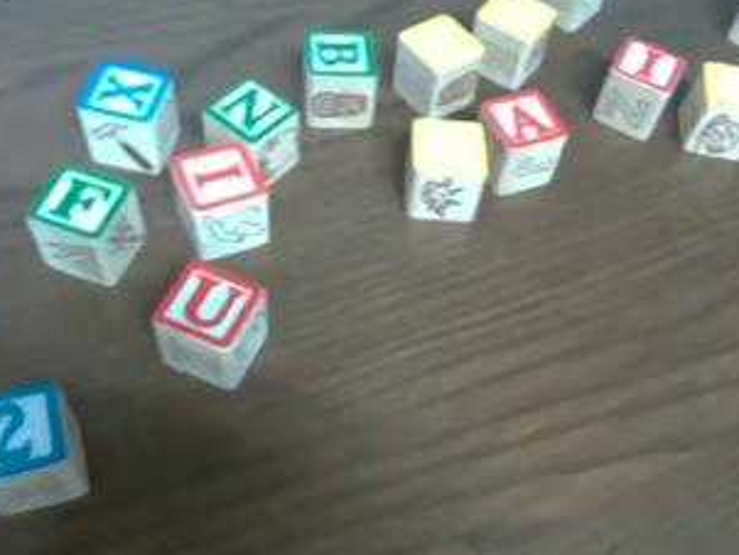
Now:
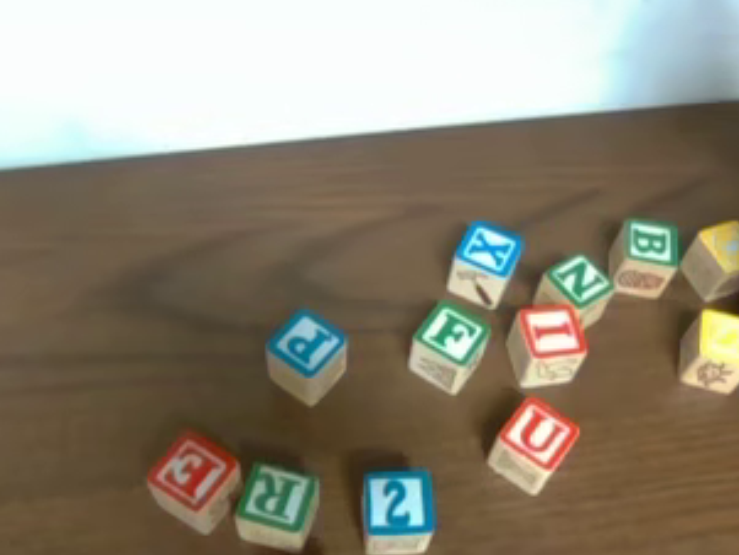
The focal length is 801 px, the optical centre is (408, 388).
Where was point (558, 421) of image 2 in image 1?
[235, 284]
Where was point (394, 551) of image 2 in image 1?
[33, 502]
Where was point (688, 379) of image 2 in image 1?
[417, 211]
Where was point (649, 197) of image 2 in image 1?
[354, 15]
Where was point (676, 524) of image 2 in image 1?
[423, 387]
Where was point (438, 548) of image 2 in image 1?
[103, 486]
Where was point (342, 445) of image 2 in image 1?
out of view
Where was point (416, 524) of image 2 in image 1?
[41, 454]
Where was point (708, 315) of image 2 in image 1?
[420, 124]
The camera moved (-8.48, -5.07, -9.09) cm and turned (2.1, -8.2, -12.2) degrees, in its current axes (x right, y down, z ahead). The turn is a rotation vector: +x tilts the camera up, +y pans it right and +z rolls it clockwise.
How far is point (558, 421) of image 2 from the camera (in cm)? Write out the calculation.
Same point in image 1: (235, 284)
Lens distortion: small
Corrected for the turn = (235, 284) rotated by (-2.1, 8.2, 12.2) degrees = (374, 294)
Disparity in x = 374 - 558 = -184 px
Pixels from centre = 374 - 408 = -34 px
Depth = (focal length × move right - pixels from centre × move ahead) / disparity = (801 × (-8.48) - (-34) × (-9.09)) / (-184) = (-6792.48 - 309.06) / (-184) = -7101.54 / (-184) = 38.6 cm
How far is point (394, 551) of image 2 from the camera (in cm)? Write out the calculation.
Same point in image 1: (33, 502)
Lens distortion: small
Corrected for the turn = (33, 502) rotated by (-2.1, 8.2, 12.2) degrees = (145, 459)
Disparity in x = 145 - 394 = -249 px
Pixels from centre = 145 - 408 = -263 px
Depth = (focal length × move right - pixels from centre × move ahead) / disparity = (801 × (-8.48) - (-263) × (-9.09)) / (-249) = (-6792.48 - 2390.67) / (-249) = -9183.15 / (-249) = 36.9 cm
